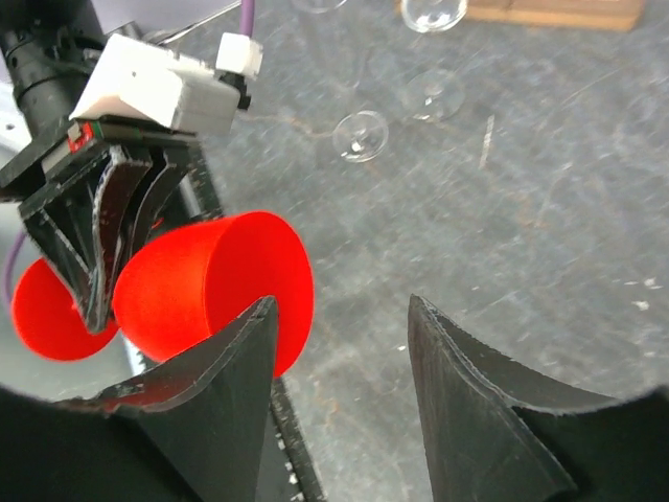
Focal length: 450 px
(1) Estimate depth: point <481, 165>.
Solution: around 500 millimeters
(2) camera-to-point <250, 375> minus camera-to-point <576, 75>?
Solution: around -409 millimeters
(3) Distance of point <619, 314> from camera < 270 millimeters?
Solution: no
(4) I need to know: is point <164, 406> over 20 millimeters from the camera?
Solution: yes
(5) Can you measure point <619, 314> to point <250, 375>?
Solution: around 433 millimeters
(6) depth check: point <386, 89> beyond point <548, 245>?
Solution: yes
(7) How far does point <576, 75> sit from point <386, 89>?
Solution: around 221 millimeters
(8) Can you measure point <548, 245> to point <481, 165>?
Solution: around 114 millimeters
